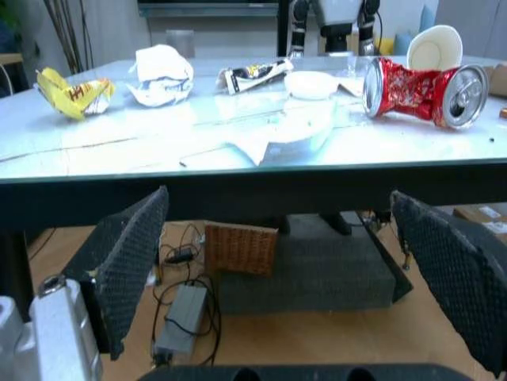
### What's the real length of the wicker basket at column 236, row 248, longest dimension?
Best guess, 28.9cm.

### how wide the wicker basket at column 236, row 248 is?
That'd be about 19.2cm.

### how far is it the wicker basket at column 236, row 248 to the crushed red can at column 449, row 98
I get 88.5cm.

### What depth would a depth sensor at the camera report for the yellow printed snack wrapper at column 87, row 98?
Approximately 34.9cm.

